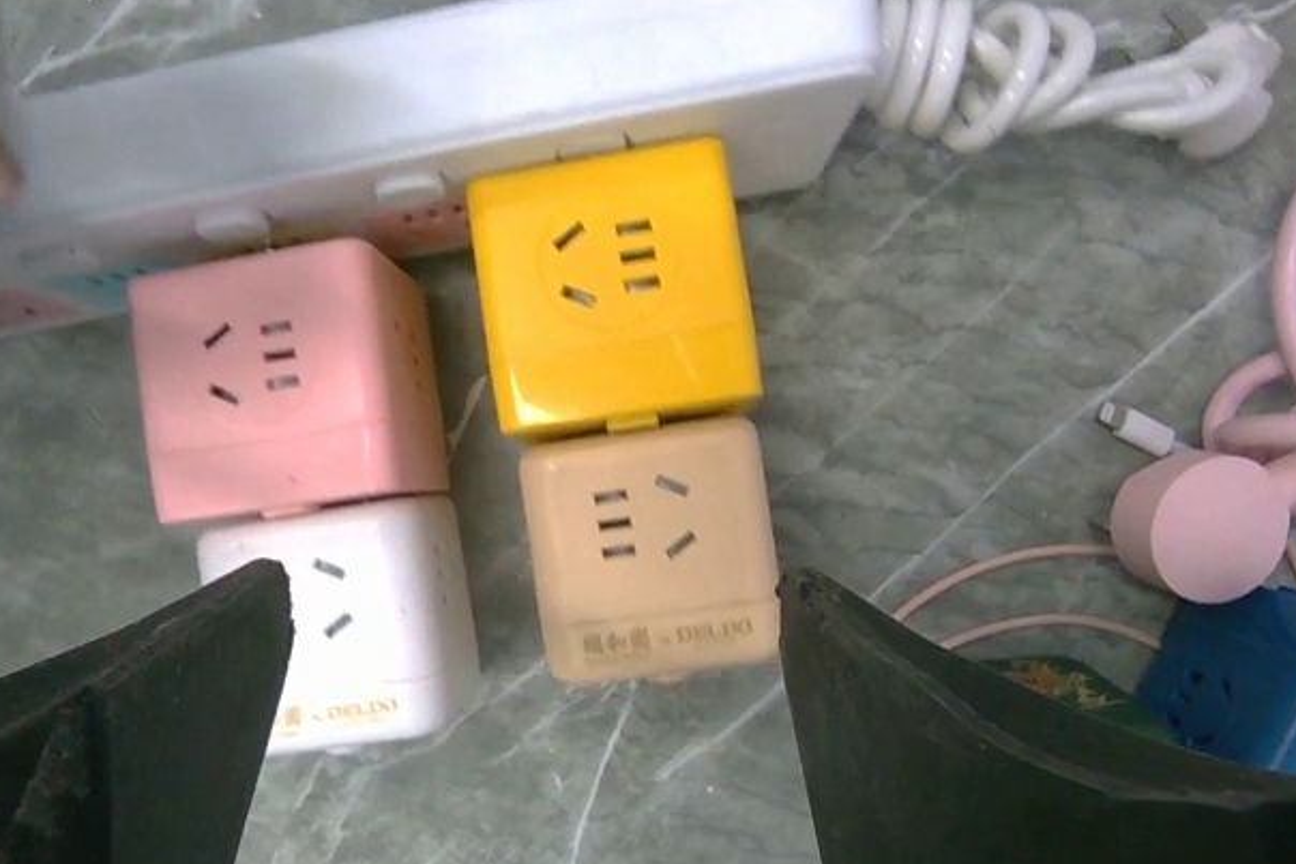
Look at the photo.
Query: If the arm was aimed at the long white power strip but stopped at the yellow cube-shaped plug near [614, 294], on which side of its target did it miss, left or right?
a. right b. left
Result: a.
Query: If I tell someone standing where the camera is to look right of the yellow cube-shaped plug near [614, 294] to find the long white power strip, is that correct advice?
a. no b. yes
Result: a.
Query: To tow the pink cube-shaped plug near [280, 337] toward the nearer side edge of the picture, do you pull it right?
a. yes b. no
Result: b.
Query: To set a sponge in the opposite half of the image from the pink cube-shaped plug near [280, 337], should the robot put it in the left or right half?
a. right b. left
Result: a.
